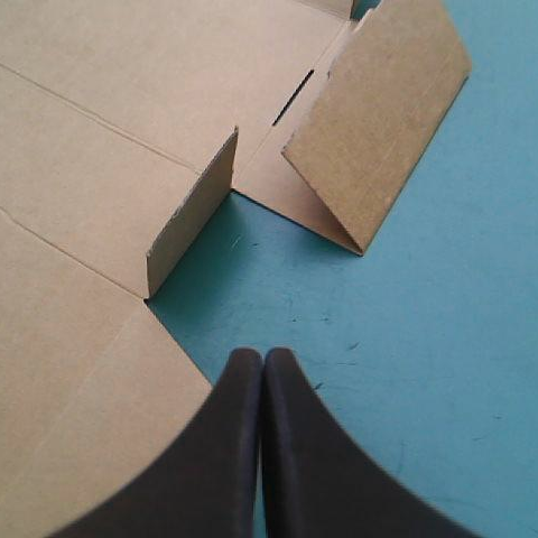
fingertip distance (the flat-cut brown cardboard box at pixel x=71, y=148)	332 millimeters
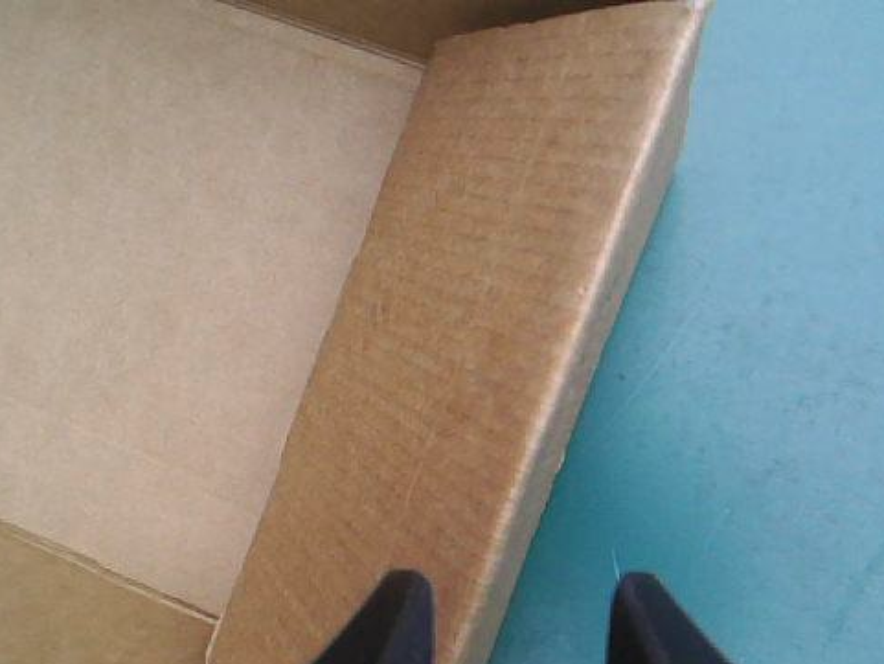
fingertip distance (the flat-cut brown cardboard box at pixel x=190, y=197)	211 millimeters
